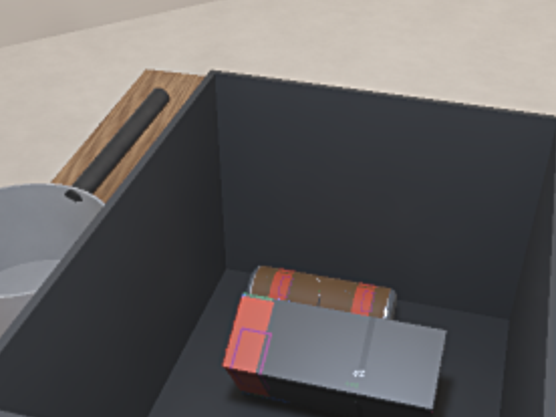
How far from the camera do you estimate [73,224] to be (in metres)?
0.826

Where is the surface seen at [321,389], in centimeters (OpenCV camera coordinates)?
(3.3, 13.8, 61.4)

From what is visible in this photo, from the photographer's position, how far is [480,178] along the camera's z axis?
0.703 m

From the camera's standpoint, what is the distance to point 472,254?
2.457ft

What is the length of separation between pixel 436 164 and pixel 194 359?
0.908 ft

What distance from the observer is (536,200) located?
69.9 centimetres

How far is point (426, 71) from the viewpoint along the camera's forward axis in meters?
2.651

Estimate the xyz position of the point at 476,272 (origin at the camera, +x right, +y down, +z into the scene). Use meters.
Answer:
(0.186, 0.060, 0.759)

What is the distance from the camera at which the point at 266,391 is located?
66.6cm

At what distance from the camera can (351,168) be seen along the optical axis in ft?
2.409

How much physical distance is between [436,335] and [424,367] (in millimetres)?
27

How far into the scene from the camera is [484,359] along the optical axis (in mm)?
735
